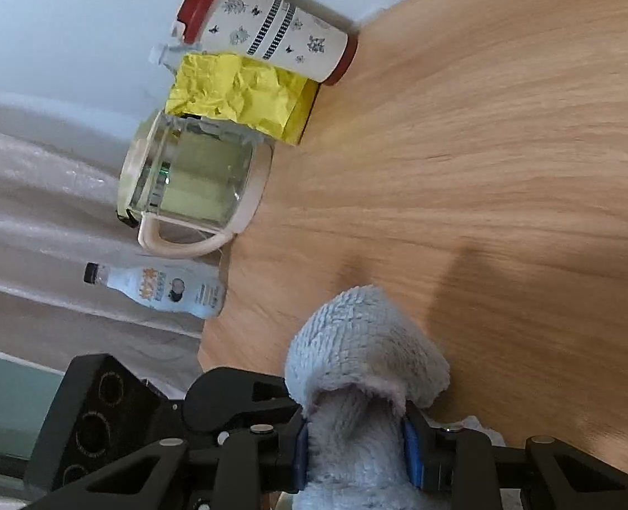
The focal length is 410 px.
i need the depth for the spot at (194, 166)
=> I'd say 0.593 m.
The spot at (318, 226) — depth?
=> The camera is 0.408 m from the spot at (318, 226).
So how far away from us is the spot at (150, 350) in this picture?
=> Maybe 1.269 m.
